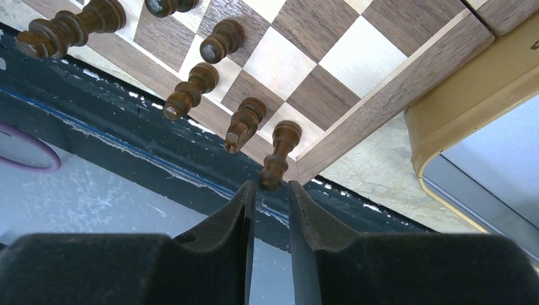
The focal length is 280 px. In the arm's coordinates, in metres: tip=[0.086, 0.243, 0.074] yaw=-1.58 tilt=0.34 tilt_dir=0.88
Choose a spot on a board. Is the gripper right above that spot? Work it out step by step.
Board: pixel (394, 95)
Going straight down, the gripper lands at: (289, 140)
Gap right in the image ~ 0.055 m
Gap up in the image ~ 0.041 m
Image right, in the arm's axes = (cos(yaw), sin(yaw)) = (cos(-1.58), sin(-1.58)) = (-0.009, -1.000)
Image up, in the arm's axes = (-sin(yaw), cos(yaw)) = (1.000, -0.009)
Move = gap right * image right + gap up * image up = 0.055 * (-0.009, -1.000) + 0.041 * (1.000, -0.009) = (0.041, -0.055) m
Goal = tip + move = (0.086, 0.243) + (0.041, -0.055) = (0.127, 0.188) m
Length of the move = sqrt(0.041**2 + (-0.055)**2) = 0.069 m
Lined up (within 0.02 m)? 0.069 >= 0.02, so no
